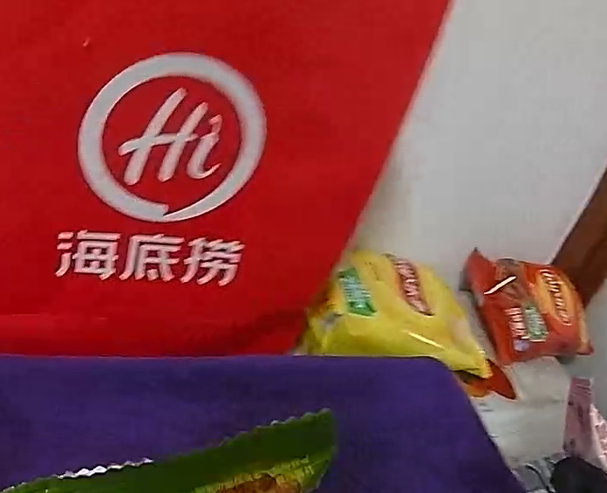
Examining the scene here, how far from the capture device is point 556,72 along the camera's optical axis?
0.48 m

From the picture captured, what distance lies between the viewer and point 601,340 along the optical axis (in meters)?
0.64

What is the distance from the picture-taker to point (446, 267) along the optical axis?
56.7 centimetres

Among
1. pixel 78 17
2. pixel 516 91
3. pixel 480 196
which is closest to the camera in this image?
pixel 78 17

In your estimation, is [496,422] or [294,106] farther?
[496,422]

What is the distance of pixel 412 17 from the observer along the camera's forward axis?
239 millimetres

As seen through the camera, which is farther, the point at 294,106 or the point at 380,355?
the point at 380,355

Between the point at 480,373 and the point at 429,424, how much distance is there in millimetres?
112

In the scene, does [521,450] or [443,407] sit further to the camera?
[521,450]

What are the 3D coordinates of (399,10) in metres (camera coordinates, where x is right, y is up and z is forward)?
(0.051, 0.111, 0.234)

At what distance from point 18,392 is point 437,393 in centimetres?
27.8

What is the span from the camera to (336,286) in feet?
1.27

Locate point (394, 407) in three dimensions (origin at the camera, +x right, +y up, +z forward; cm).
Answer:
(6.5, -10.5, 35.3)

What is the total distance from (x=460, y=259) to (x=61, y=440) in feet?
1.49

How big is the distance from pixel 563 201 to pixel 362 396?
0.42m

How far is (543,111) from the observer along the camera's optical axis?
501 millimetres

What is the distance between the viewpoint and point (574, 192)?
23.76 inches

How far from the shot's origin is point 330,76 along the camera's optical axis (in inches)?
9.60

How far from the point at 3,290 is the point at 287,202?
151mm

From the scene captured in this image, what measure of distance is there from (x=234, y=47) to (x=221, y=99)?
25mm

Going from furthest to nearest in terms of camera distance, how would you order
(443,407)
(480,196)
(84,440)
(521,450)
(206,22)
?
(480,196) → (521,450) → (443,407) → (84,440) → (206,22)

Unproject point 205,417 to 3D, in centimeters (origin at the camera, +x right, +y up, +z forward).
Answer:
(-5.4, -9.6, 28.7)

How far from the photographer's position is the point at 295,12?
21.9 cm
